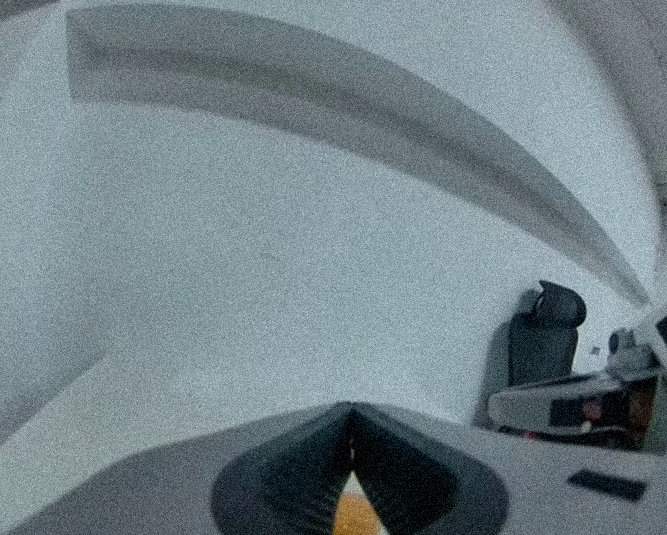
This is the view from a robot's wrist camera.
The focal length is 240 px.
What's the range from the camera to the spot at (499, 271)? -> Looks like 72.1 cm.
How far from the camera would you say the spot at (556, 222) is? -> Estimated at 81.4 cm.
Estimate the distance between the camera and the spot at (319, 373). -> Maybe 56.5 cm.
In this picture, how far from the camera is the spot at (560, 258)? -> It's roughly 85.2 cm from the lens.
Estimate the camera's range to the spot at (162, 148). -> It's about 43.2 cm away.
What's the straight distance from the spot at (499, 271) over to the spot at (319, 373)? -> Around 66.6 cm.
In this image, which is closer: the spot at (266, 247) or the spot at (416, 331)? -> Looks like the spot at (266, 247).
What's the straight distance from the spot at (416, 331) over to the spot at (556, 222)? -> roughly 84.1 cm
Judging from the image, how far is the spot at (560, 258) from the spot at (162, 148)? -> I get 146.1 cm.
